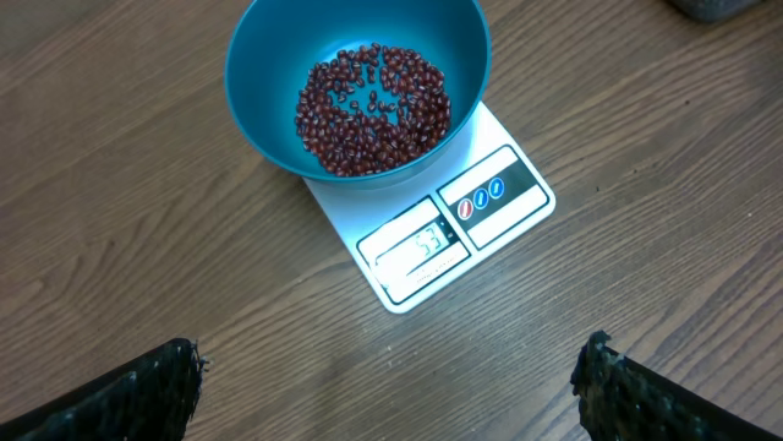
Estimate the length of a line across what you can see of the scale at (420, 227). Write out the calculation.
Real size ≈ 15.3 cm
Edges: (348, 250), (517, 144)
Size in the image = √((517 − 348)² + (250 − 144)²) = 199 px
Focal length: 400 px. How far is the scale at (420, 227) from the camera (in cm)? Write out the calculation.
Distance = focal length × real size / size in the image = 400 × 15.3 / 199 = 30.8 cm
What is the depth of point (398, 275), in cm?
29.3
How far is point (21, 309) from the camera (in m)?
0.336
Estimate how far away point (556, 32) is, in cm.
35.3
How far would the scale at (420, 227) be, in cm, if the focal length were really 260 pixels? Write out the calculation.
Distance = focal length × real size / size in the image = 260 × 15.3 / 199 = 20.0 cm
